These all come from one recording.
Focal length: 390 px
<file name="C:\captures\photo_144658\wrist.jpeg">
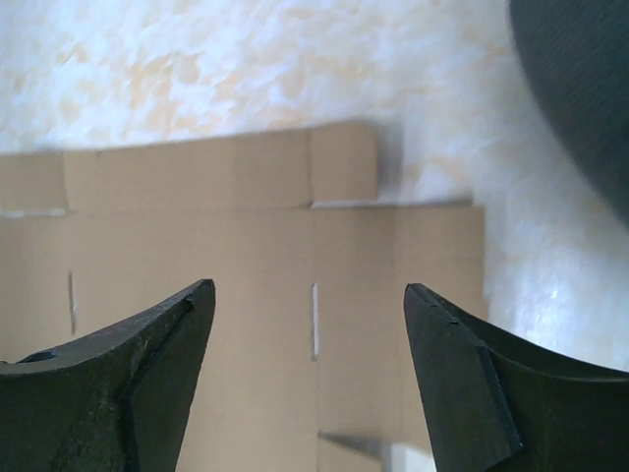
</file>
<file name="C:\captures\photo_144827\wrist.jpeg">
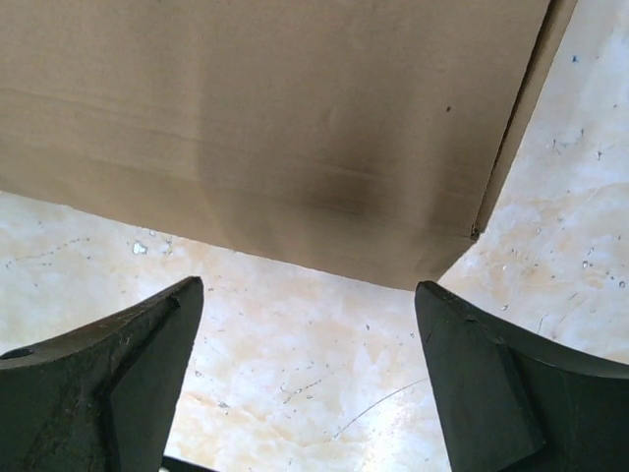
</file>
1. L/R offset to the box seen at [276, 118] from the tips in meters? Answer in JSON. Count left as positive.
{"left_m": 0.008}
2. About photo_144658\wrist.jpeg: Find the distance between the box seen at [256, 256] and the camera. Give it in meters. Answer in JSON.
{"answer_m": 0.316}
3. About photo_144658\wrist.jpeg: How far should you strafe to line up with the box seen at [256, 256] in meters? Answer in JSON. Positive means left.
{"left_m": 0.044}
